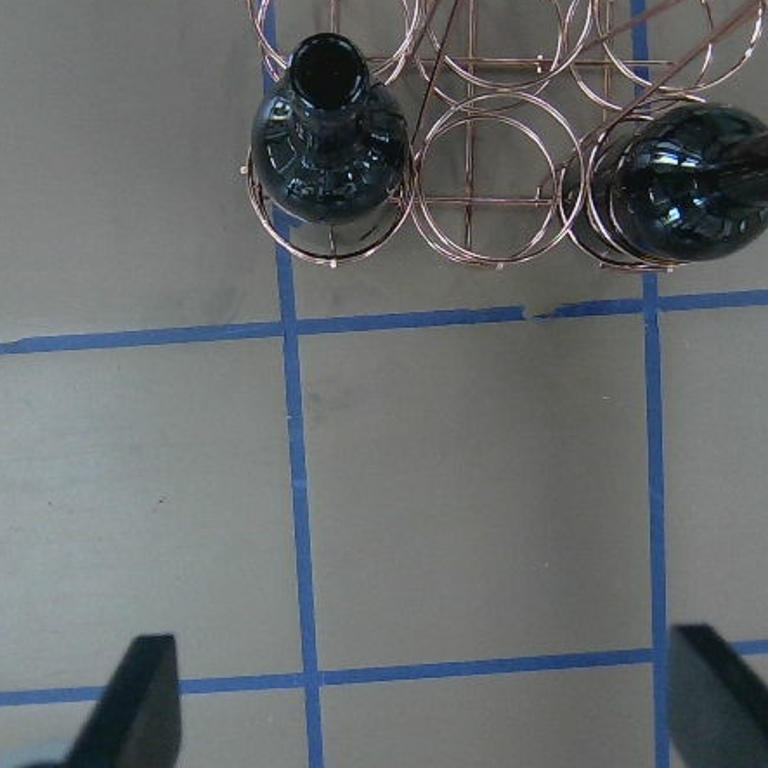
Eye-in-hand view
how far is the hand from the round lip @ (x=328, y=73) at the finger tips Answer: approx. 184 mm
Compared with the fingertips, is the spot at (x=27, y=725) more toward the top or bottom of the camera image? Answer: bottom
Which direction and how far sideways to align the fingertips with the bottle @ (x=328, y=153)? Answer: left: 24 mm
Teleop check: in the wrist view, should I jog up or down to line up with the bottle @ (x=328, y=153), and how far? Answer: up: 124 mm
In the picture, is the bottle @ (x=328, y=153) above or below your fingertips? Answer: above
